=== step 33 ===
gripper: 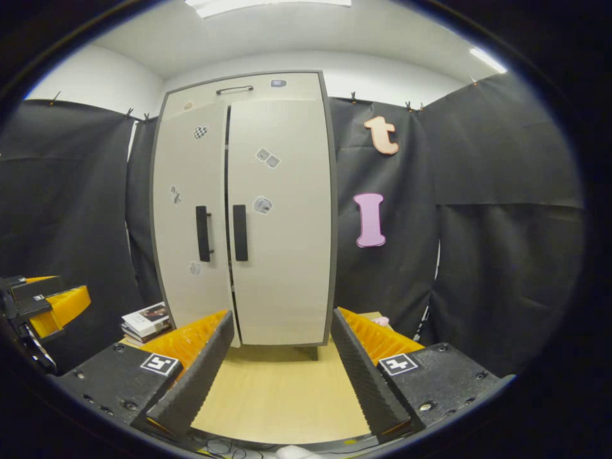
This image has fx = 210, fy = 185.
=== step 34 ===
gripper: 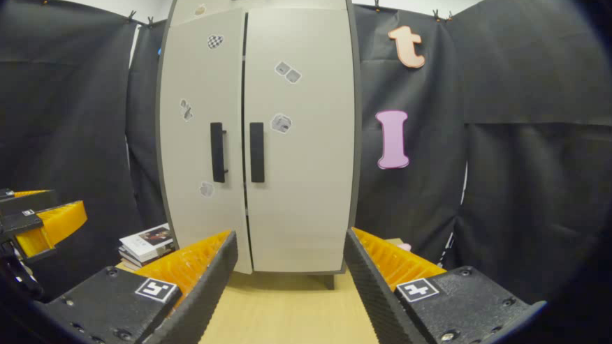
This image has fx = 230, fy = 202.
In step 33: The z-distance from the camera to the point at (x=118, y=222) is 77.1 cm.
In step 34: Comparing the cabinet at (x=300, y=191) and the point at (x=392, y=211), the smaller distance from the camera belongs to the cabinet at (x=300, y=191).
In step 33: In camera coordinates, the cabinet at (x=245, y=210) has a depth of 44.9 cm.
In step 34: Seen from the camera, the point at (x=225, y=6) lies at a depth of 40.8 cm.
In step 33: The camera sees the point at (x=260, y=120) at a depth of 43.6 cm.
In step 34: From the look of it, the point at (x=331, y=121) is 47.8 cm from the camera.
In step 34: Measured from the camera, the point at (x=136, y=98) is 86.7 cm away.
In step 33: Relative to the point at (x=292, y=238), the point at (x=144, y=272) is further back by 43.7 cm.
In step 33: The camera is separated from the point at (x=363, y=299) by 109.7 cm.
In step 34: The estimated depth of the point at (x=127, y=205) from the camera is 94.2 cm.
